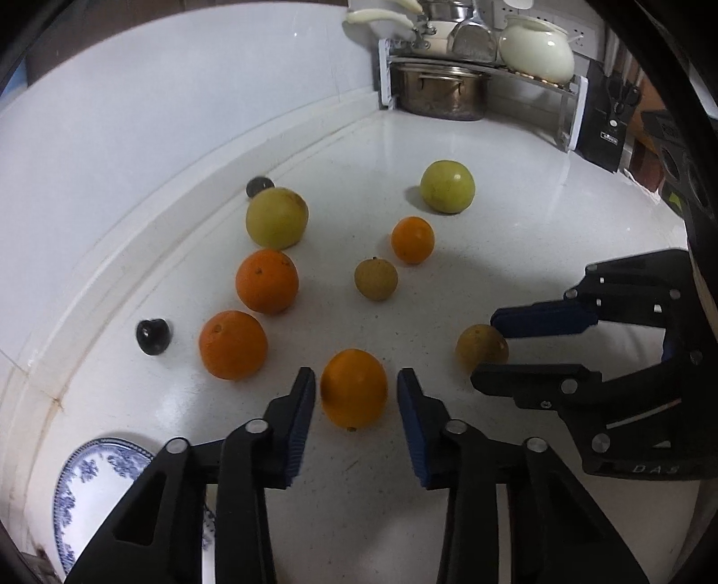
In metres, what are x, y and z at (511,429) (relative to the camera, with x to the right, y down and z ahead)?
(0.081, 0.065, 0.117)

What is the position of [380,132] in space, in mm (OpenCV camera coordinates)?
(39, -278, 382)

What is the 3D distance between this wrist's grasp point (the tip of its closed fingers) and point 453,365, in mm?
56

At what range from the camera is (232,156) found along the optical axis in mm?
263

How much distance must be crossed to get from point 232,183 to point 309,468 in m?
0.298

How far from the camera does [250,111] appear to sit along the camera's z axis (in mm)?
261

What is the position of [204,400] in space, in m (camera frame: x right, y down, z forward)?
(-0.092, 0.057, 0.142)

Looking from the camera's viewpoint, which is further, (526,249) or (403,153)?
(403,153)

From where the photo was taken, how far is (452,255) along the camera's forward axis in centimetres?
19.7

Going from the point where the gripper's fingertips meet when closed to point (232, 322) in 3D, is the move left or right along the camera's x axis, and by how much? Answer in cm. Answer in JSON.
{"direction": "left", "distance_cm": 6.6}

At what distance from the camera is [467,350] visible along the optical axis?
0.130m

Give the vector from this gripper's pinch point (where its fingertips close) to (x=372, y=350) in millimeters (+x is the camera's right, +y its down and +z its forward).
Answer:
(9, -9, 24)

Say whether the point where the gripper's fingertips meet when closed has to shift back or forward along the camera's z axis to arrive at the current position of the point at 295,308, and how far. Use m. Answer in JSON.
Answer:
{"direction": "forward", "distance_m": 0.047}

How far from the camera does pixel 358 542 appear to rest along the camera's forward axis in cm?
9.2

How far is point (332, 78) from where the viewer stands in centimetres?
34.9

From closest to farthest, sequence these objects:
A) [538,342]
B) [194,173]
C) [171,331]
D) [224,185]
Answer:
[538,342]
[171,331]
[194,173]
[224,185]

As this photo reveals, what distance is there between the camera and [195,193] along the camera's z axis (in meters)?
0.239

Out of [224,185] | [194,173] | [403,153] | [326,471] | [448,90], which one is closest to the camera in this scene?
[326,471]

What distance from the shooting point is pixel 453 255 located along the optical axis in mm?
197

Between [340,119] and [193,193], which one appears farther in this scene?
[340,119]

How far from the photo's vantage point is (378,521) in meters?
0.098

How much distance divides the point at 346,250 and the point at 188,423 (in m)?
0.165

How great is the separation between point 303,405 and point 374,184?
0.797 ft

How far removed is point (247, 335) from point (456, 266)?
14.7cm

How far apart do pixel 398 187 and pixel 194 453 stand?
0.900 ft

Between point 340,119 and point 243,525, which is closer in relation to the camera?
point 243,525

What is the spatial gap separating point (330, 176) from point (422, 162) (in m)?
0.114
